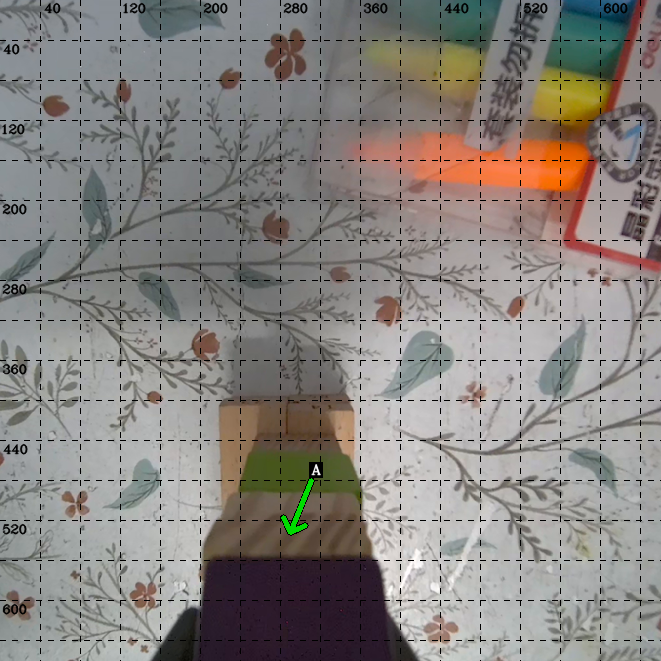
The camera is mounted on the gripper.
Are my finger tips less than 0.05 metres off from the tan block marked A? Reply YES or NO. YES
